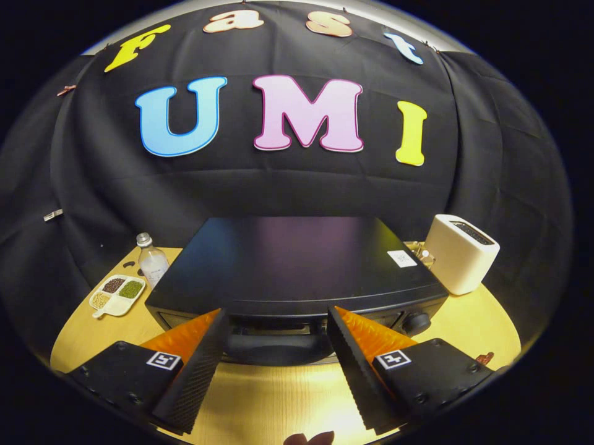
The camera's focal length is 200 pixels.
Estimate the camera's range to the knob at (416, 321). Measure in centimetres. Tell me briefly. 16.5 cm, roughly.
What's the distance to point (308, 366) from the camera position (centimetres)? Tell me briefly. About 22.8 cm from the camera.
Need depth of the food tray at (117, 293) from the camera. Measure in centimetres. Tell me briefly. Depth: 30.7 cm.
